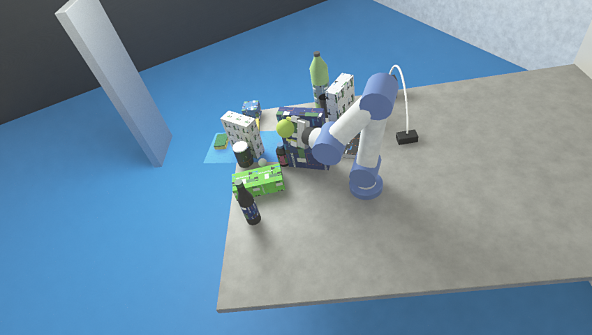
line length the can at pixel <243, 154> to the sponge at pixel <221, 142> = 0.24 meters
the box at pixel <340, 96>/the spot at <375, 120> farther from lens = the box at pixel <340, 96>
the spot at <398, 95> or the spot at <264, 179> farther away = the spot at <398, 95>
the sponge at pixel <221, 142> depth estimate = 1.79 meters
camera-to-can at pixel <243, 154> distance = 1.60 meters
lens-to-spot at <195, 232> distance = 2.57 meters
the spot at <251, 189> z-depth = 1.50 meters
